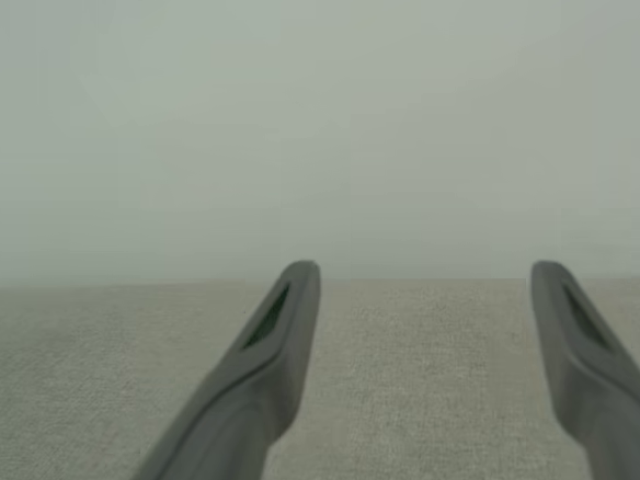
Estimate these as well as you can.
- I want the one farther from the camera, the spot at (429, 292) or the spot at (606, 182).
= spot at (606, 182)
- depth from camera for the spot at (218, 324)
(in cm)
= 43.8
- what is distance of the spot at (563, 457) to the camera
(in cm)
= 24.9
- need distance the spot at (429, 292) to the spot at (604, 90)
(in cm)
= 28.0
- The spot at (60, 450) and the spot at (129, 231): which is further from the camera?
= spot at (129, 231)
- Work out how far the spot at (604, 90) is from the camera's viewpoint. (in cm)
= 50.0
